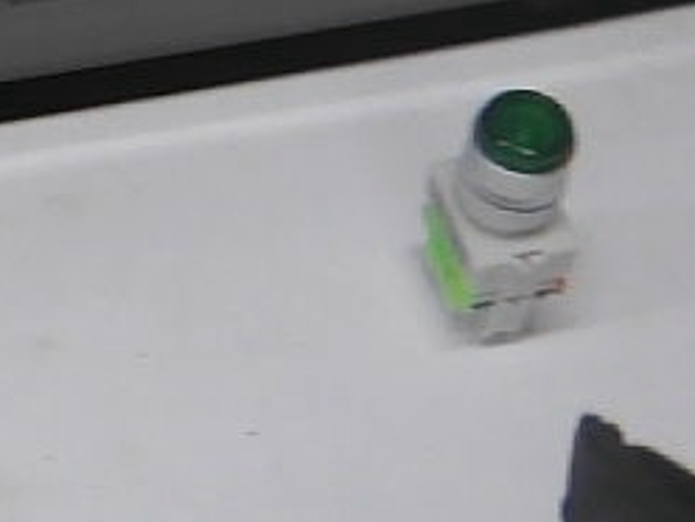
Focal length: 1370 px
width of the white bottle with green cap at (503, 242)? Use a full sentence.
A gripper closing on the white bottle with green cap at (503, 242) needs an opening of about 3.9 centimeters.
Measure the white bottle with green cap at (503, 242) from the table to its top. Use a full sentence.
As it sits, the white bottle with green cap at (503, 242) is 8.2 centimeters tall.
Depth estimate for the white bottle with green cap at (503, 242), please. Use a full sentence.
From the viewpoint of this photo, the white bottle with green cap at (503, 242) is 36.4 centimeters away.
